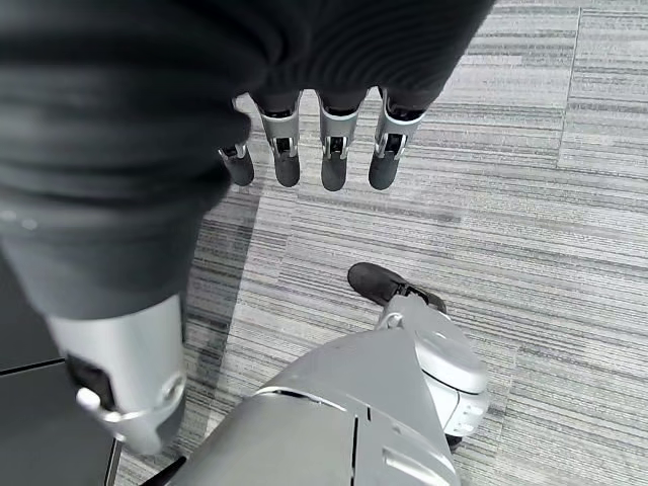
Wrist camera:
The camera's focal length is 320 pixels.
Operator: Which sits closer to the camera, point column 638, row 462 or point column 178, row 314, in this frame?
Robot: point column 178, row 314
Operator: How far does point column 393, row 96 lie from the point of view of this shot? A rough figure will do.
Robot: approximately 0.11 m
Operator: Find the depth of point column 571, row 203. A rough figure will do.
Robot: approximately 0.51 m
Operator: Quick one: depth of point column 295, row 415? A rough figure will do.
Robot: approximately 0.12 m
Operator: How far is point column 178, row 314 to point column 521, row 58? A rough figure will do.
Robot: approximately 0.71 m
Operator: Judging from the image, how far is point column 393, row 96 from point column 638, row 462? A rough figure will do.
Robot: approximately 0.67 m
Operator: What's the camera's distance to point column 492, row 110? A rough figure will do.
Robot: approximately 0.56 m
